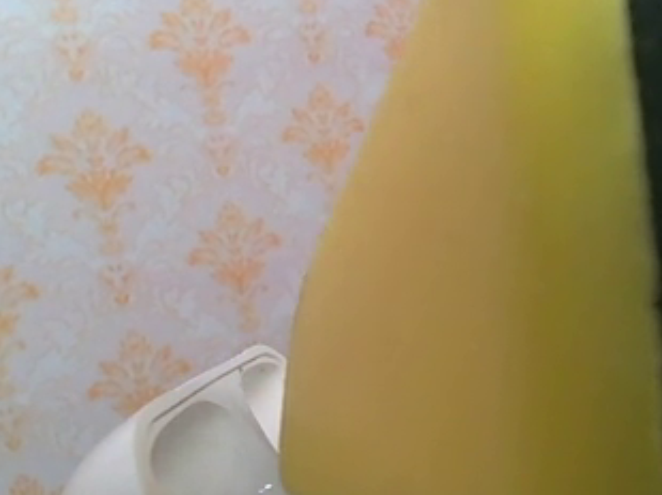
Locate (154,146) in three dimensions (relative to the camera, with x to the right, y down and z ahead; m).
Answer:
(-0.096, -0.055, 0.487)

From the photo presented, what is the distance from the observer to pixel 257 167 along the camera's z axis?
1.703 ft

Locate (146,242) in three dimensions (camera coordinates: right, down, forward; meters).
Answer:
(-0.102, -0.002, 0.487)

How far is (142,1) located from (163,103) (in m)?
0.054

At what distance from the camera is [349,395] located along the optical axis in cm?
4.4

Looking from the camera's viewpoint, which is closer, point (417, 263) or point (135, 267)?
point (417, 263)

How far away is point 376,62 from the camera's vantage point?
559 mm

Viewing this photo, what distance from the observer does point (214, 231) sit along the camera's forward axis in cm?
50.7

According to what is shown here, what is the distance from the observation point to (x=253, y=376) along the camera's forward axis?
0.315 feet

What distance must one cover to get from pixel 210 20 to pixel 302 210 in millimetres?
121

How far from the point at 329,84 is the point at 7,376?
0.835ft

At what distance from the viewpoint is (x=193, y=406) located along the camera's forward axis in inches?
3.12

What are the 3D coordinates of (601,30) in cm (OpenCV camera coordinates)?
(0.9, -0.7, 2.8)

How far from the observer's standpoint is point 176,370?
49.9 centimetres

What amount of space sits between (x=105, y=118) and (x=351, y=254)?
449 millimetres

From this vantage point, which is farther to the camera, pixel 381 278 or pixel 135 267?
pixel 135 267

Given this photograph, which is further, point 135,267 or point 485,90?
point 135,267

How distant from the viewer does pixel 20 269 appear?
45.4 centimetres

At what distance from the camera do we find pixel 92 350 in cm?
47.3

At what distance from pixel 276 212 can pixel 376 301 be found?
488 millimetres
